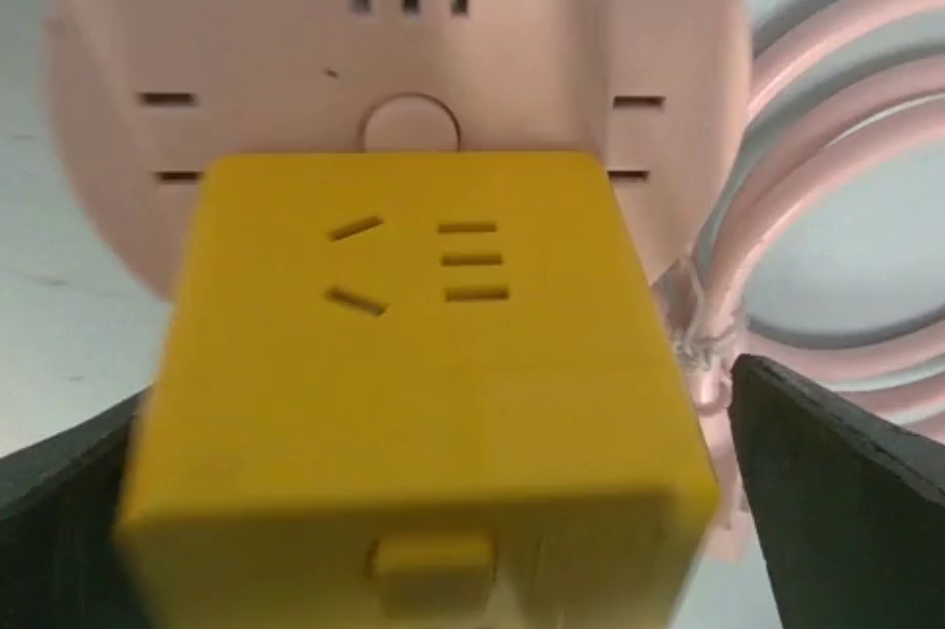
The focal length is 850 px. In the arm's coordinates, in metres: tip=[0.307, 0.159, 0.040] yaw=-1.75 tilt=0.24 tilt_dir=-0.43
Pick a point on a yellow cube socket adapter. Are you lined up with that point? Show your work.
Yellow cube socket adapter: at (423, 496)
Where the gripper would land: (481, 372)
Offset right in the image ~ -0.008 m
Offset up in the image ~ 0.041 m (measured in the arm's xy plane; from this camera angle, the point appears below the landing spot)
Image right, in the arm's axes = (cos(yaw), sin(yaw)) = (cos(-1.75), sin(-1.75)) = (-0.178, -0.984)
Image up, in the arm's axes = (-sin(yaw), cos(yaw)) = (0.984, -0.178)
Move = offset right * image right + offset up * image up = -0.008 * (-0.178, -0.984) + 0.041 * (0.984, -0.178) = (0.042, 0.001) m
Target = tip + move = (0.307, 0.159) + (0.042, 0.001) = (0.349, 0.160) m
Distance to move = sqrt(0.042**2 + 0.001**2) = 0.042 m
Lined up (within 0.02 m)? 0.042 >= 0.02, so no
